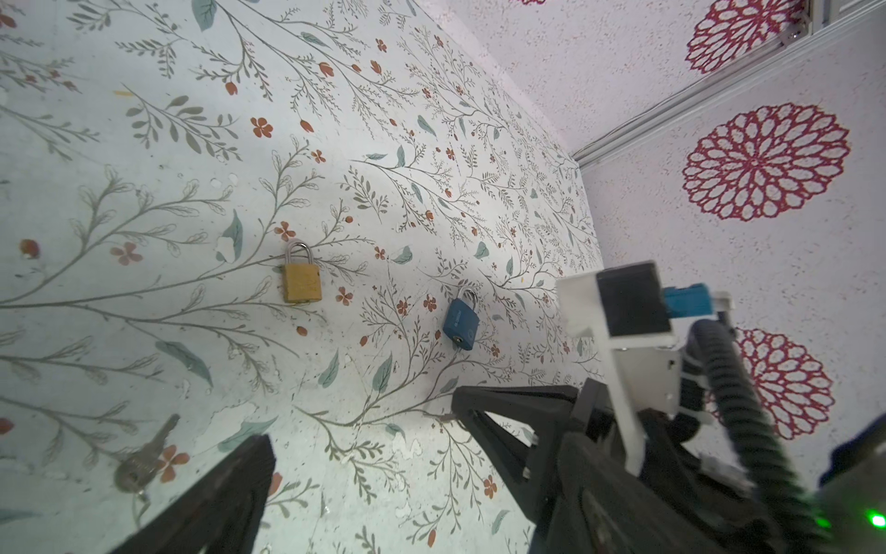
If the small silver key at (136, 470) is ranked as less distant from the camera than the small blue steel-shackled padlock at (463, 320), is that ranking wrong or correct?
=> Correct.
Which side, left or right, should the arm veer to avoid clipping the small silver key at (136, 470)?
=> Right.
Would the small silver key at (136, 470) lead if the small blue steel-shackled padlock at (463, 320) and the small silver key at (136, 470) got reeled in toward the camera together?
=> Yes.
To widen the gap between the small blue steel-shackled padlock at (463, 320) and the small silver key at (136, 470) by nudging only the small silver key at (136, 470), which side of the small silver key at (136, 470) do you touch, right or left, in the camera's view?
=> Right.
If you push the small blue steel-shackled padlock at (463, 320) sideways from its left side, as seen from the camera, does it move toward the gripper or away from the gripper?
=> Away from the gripper.
